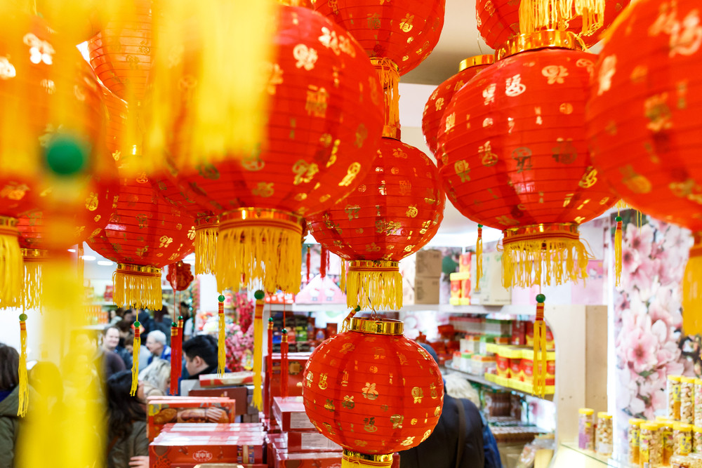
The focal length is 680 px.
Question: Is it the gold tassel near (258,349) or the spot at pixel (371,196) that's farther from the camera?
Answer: the spot at pixel (371,196)

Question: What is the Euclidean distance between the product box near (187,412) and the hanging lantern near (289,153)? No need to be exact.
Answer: 1.96 meters

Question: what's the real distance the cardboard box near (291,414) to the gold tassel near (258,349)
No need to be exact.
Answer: 1.45 meters

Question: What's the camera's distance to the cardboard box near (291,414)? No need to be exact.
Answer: 2.31 meters

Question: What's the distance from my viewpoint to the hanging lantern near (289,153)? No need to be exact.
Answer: 0.78 meters

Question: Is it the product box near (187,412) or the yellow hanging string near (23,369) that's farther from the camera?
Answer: the product box

